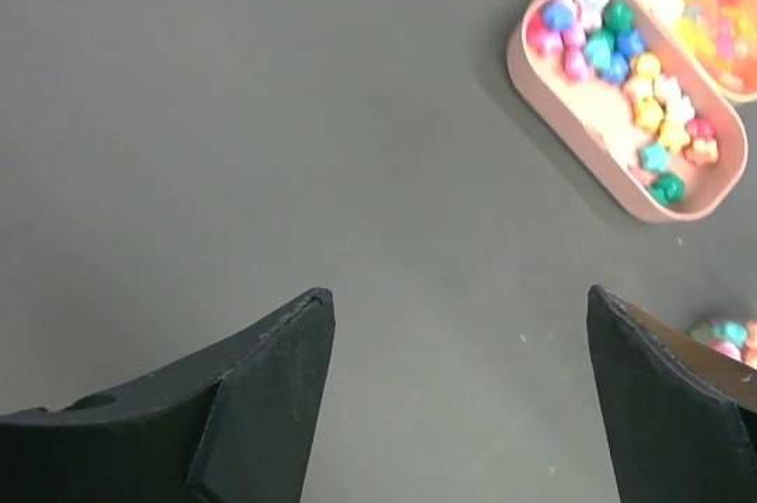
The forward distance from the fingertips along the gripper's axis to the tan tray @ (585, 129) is 21 cm.
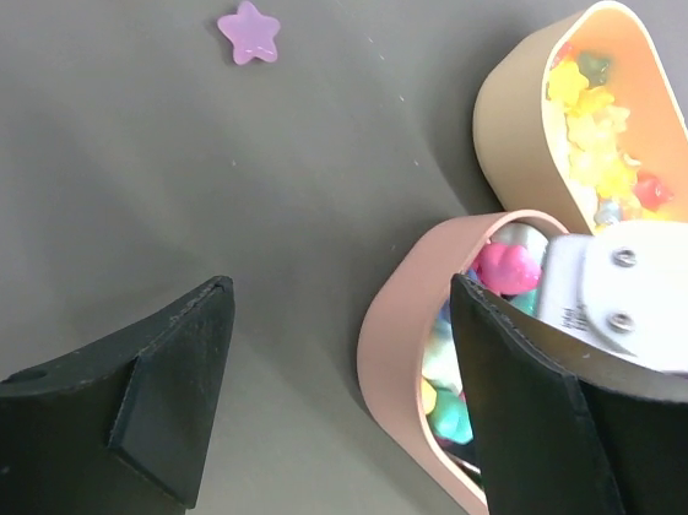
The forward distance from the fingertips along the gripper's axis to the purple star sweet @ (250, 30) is 8 cm.
